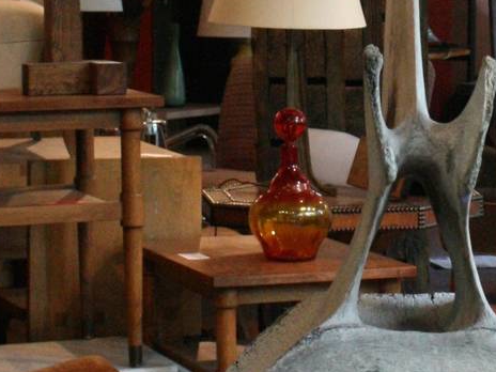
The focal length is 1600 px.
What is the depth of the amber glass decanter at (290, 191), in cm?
378.9
